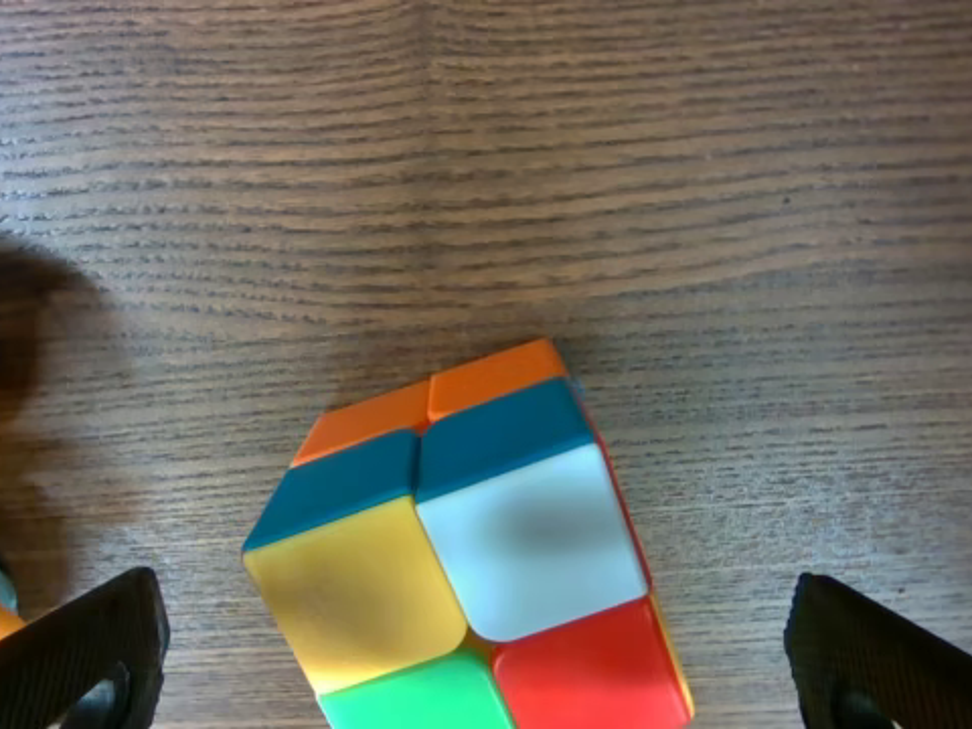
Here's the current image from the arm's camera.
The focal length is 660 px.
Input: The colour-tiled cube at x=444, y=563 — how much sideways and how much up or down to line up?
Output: left by 0.2 inches, up by 0.4 inches
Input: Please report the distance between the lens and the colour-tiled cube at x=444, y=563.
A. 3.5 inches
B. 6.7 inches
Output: A
